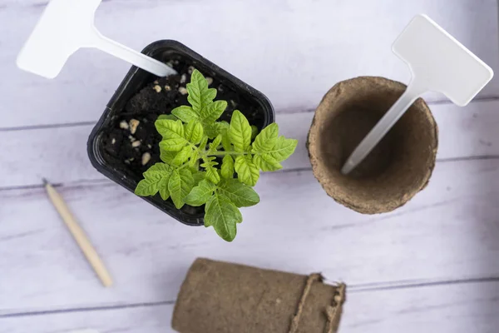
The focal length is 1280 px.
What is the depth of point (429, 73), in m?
0.617
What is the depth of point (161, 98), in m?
0.642
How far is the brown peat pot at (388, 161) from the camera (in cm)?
65.3
